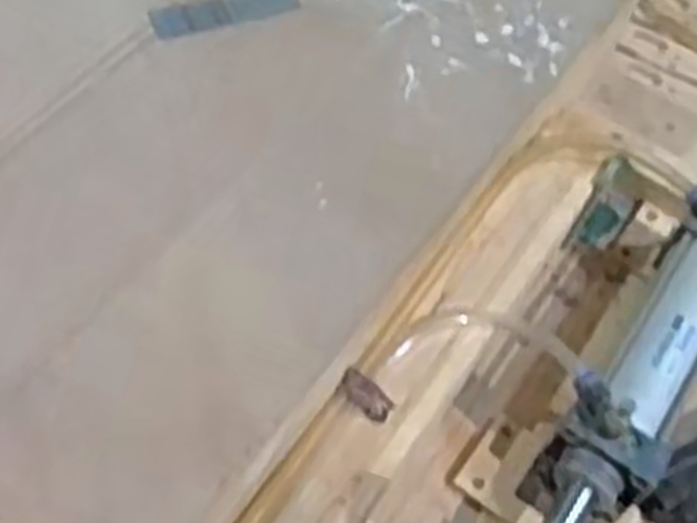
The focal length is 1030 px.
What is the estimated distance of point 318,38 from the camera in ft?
2.323

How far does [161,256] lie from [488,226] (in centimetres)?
24.3

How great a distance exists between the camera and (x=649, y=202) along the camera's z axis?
85.7 centimetres

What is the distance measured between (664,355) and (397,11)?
0.287 meters

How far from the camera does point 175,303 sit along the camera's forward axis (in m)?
0.581

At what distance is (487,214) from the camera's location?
0.733 m

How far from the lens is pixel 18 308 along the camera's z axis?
1.843 ft

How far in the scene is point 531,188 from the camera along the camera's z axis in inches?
29.70

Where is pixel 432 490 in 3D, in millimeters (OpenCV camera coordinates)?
(51, 147, 721)

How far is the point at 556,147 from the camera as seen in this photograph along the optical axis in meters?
0.775

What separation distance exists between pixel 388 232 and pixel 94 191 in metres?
0.179

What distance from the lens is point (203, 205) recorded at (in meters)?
0.620

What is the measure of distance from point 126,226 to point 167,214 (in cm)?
2.6

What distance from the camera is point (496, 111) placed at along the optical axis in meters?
0.696

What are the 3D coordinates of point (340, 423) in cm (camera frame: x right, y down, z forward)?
(-0.8, 9.5, 64.2)

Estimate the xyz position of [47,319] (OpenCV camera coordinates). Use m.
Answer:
(-0.167, 0.031, 0.561)
